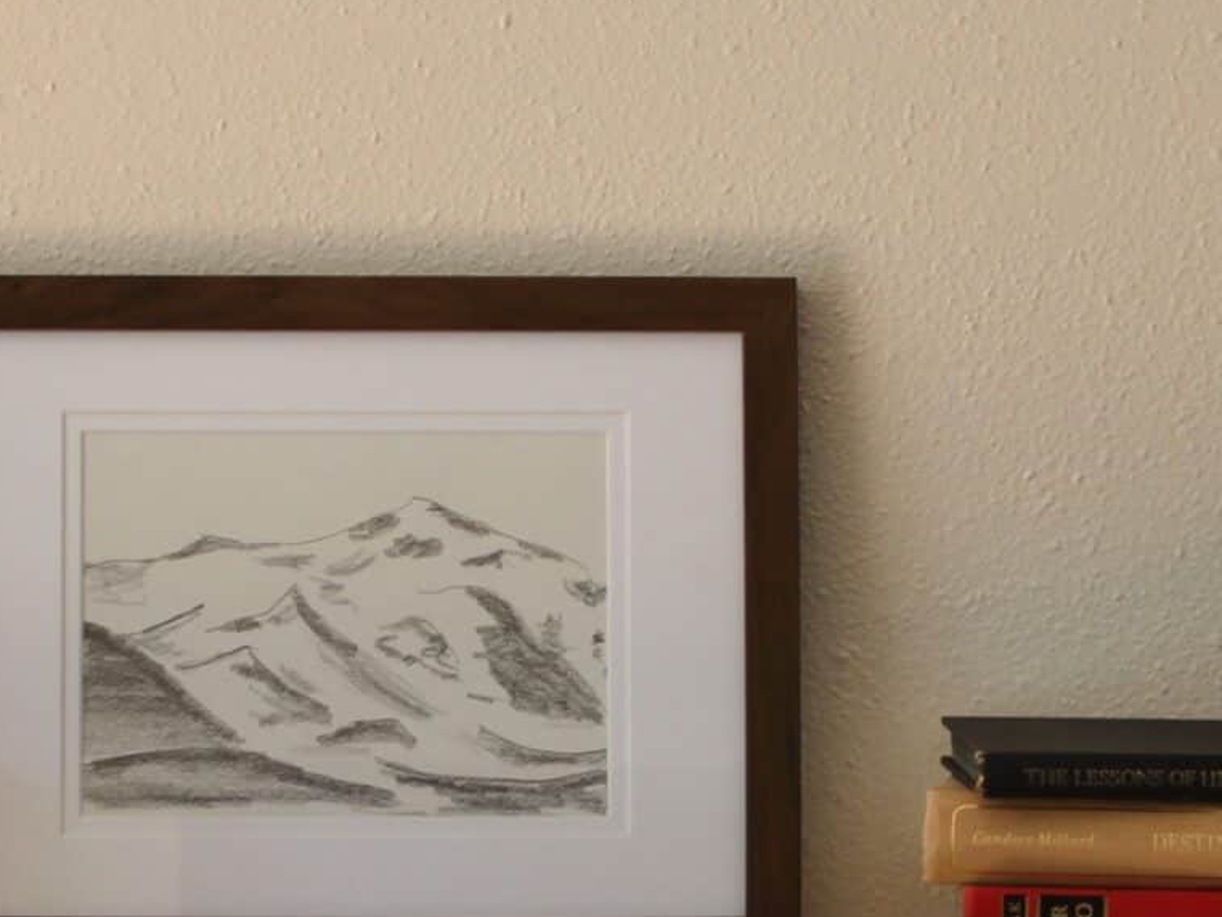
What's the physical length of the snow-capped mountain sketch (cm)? 19.2 cm
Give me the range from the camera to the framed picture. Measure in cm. 111.4 cm
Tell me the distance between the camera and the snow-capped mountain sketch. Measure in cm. 111.4 cm
